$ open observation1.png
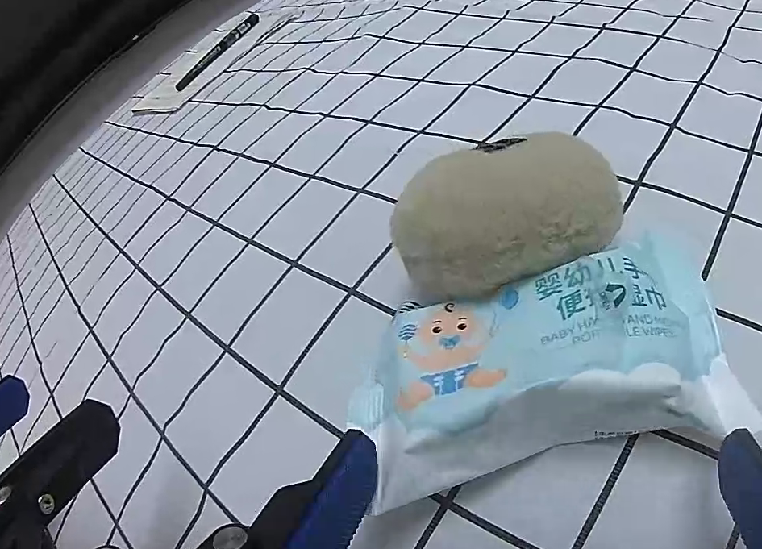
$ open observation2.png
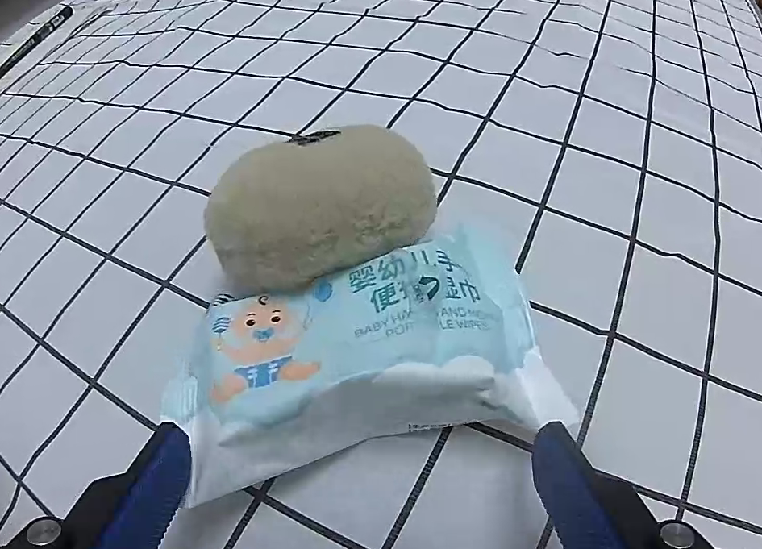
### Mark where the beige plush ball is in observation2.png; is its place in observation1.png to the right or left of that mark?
right

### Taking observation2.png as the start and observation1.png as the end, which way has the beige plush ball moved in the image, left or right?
right

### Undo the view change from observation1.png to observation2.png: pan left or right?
left

